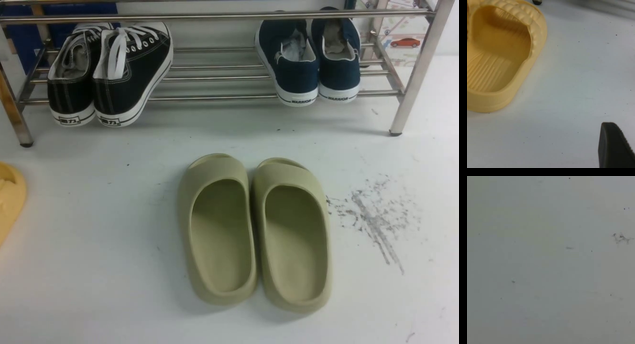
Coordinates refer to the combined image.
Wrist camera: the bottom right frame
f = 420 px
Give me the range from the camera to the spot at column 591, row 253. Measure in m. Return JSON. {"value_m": 0.323}
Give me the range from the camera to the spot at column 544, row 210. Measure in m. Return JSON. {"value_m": 0.362}
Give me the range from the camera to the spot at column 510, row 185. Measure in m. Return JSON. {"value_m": 0.389}
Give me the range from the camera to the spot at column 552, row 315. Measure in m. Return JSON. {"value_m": 0.282}
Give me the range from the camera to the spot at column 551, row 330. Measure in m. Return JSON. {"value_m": 0.274}
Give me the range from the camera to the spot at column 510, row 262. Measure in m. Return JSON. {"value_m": 0.318}
